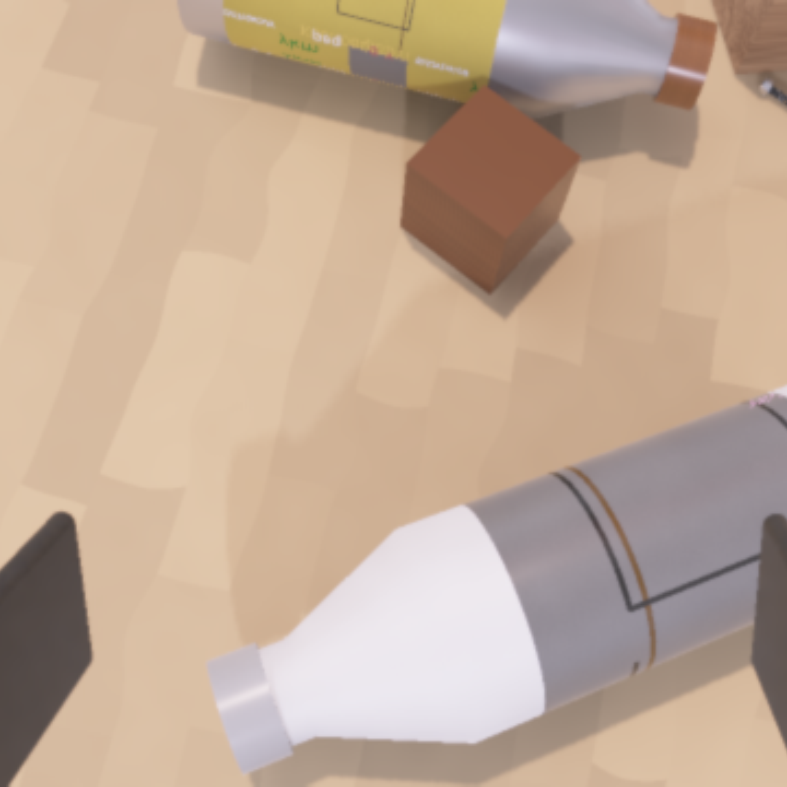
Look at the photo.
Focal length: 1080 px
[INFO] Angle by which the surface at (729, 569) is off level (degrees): 31
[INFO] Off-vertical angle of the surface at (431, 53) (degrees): 16
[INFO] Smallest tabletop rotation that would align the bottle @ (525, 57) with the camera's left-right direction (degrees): 13
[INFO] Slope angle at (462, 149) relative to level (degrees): 0
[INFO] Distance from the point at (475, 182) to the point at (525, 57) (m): 0.046
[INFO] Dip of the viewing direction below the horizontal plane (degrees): 69
